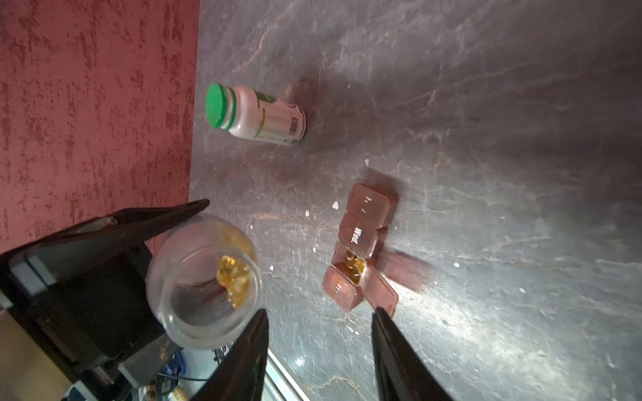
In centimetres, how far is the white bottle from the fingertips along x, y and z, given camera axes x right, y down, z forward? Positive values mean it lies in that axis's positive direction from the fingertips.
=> (-6.2, -12.6, 14.3)
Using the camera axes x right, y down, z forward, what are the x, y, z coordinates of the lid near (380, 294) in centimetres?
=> (5.1, 7.6, 18.3)
